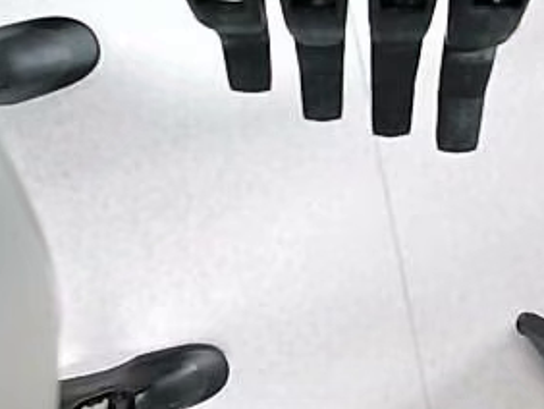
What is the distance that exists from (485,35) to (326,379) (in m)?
0.623

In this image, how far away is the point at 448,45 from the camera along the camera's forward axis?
13.1cm

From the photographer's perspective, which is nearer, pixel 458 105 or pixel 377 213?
pixel 458 105

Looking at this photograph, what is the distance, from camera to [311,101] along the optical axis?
0.163m

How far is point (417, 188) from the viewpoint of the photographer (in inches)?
27.95

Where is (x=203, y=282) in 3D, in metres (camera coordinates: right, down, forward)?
(-0.071, 0.084, 0.647)

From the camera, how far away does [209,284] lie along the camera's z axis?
649 millimetres

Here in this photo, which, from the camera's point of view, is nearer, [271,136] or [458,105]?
[458,105]

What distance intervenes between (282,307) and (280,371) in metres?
0.073

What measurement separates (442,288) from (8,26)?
22.02 inches

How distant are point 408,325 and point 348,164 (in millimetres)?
218

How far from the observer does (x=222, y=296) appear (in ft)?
2.147

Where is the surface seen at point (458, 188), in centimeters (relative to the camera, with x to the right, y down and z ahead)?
(24.2, -2.0, 73.0)

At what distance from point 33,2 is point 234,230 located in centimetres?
29.6

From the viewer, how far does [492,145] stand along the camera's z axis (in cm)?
74.2

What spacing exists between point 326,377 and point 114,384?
0.836ft

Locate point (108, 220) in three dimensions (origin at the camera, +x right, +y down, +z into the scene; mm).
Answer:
(-161, 16, 616)

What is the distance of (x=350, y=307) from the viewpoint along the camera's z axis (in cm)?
69.6

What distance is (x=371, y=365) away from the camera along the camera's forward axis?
710 millimetres

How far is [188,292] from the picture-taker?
2.112 feet
